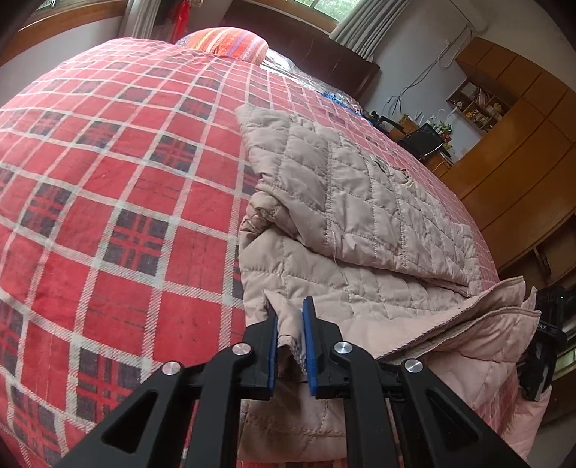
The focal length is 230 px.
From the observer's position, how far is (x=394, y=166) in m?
0.41

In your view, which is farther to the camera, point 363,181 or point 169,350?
point 363,181

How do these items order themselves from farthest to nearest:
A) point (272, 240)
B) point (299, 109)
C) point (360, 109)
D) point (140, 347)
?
1. point (360, 109)
2. point (299, 109)
3. point (272, 240)
4. point (140, 347)

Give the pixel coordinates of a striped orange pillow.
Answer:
(230, 42)

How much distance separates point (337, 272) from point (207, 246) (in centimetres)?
9.3

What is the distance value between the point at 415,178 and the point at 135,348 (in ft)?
1.81

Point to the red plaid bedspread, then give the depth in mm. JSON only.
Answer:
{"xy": [115, 222], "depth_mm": 115}

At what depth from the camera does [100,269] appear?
9.7 centimetres

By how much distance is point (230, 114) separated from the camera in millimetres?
242

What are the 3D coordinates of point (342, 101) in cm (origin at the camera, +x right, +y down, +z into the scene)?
(47.3, -116.9, 172.3)

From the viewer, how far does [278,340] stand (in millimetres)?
92

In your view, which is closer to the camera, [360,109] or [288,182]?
[288,182]

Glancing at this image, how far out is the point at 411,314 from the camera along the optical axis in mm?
179

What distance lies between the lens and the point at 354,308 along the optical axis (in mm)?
151

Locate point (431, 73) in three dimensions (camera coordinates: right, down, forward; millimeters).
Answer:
(1576, -1812, 1683)

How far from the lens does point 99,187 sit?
11.9 cm

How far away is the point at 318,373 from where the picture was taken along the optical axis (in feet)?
0.21

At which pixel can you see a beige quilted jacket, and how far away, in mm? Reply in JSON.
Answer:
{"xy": [365, 199], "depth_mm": 207}

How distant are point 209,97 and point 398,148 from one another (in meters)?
0.51

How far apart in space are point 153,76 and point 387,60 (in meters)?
2.52
